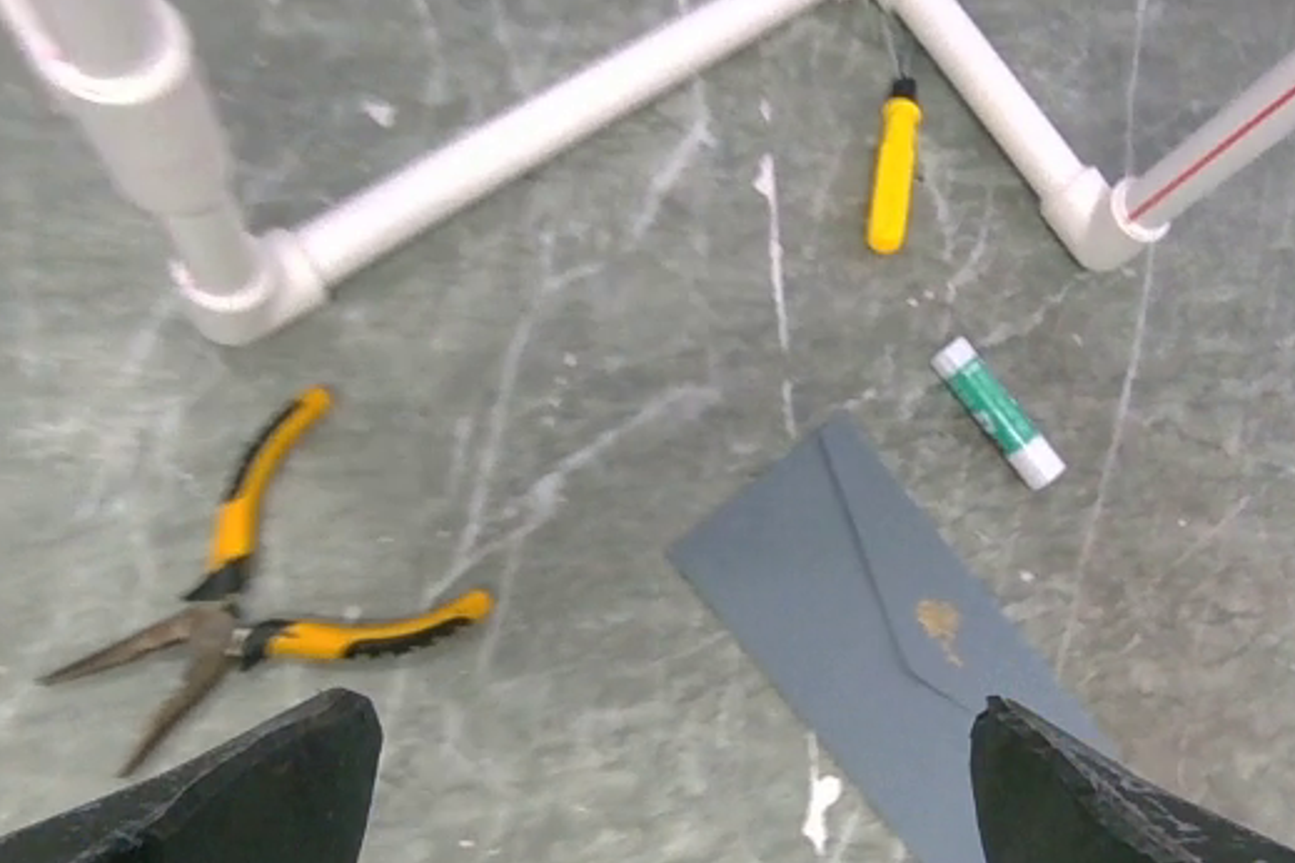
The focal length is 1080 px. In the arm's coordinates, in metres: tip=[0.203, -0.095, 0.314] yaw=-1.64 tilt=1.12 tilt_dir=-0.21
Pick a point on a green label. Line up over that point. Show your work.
Green label: pixel (979, 392)
Where the gripper would land: (476, 780)
Error right in the image ≈ 0.221 m
Error up in the image ≈ 0.186 m
Image right, in the arm's axes = (cos(yaw), sin(yaw)) = (cos(-1.64), sin(-1.64)) = (-0.069, -0.998)
Image up, in the arm's axes = (-sin(yaw), cos(yaw)) = (0.998, -0.069)
Move = error right × image right + error up × image up = 0.221 × (-0.069, -0.998) + 0.186 × (0.998, -0.069) = (0.170, -0.233) m
Target = tip + move = (0.203, -0.095) + (0.170, -0.233) = (0.373, -0.328) m
Length of the move = √(0.170² + (-0.233)²) = 0.288 m
Lined up already (within 0.02 m)? 0.288 ≥ 0.02, so no
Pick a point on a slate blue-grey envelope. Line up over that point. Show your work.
Slate blue-grey envelope: pixel (884, 642)
Where the gripper would land: (476, 780)
Error right in the image ≈ 0.178 m
Error up in the image ≈ 0.066 m
Image right, in the arm's axes = (cos(yaw), sin(yaw)) = (cos(-1.64), sin(-1.64)) = (-0.069, -0.998)
Image up, in the arm's axes = (-sin(yaw), cos(yaw)) = (0.998, -0.069)
Move = error right × image right + error up × image up = 0.178 × (-0.069, -0.998) + 0.066 × (0.998, -0.069) = (0.054, -0.182) m
Target = tip + move = (0.203, -0.095) + (0.054, -0.182) = (0.257, -0.277) m
Length of the move = √(0.054² + (-0.182)²) = 0.190 m
Lined up already (within 0.02 m)? 0.190 ≥ 0.02, so no
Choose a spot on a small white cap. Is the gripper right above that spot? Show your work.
Small white cap: pixel (1039, 465)
Where the gripper would land: (476, 780)
Error right in the image ≈ 0.250 m
Error up in the image ≈ 0.153 m
Image right, in the arm's axes = (cos(yaw), sin(yaw)) = (cos(-1.64), sin(-1.64)) = (-0.069, -0.998)
Image up, in the arm's axes = (-sin(yaw), cos(yaw)) = (0.998, -0.069)
Move = error right × image right + error up × image up = 0.250 × (-0.069, -0.998) + 0.153 × (0.998, -0.069) = (0.135, -0.260) m
Target = tip + move = (0.203, -0.095) + (0.135, -0.260) = (0.338, -0.355) m
Length of the move = √(0.135² + (-0.260)²) = 0.293 m
Lined up (within 0.02 m)? 0.293 ≥ 0.02, so no
